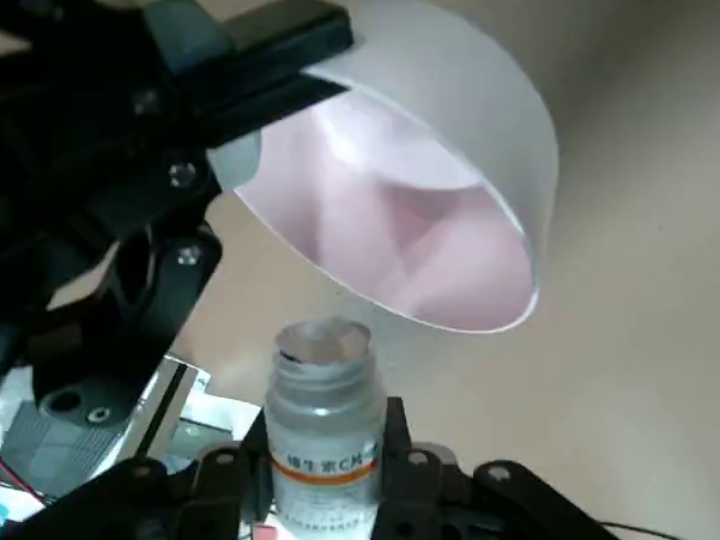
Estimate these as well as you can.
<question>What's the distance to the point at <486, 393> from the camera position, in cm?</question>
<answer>Around 55.5 centimeters.</answer>
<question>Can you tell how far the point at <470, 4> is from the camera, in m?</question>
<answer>That's 0.312 meters.</answer>
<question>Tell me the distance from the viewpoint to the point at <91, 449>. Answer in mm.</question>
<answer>The camera is 584 millimeters from the point at <91, 449>.</answer>
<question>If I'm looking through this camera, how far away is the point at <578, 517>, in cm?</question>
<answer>It's about 8.8 centimeters away.</answer>
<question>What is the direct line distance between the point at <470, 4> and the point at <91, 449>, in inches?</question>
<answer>That's roughly 25.3 inches.</answer>
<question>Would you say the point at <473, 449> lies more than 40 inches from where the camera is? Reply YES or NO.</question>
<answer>NO</answer>
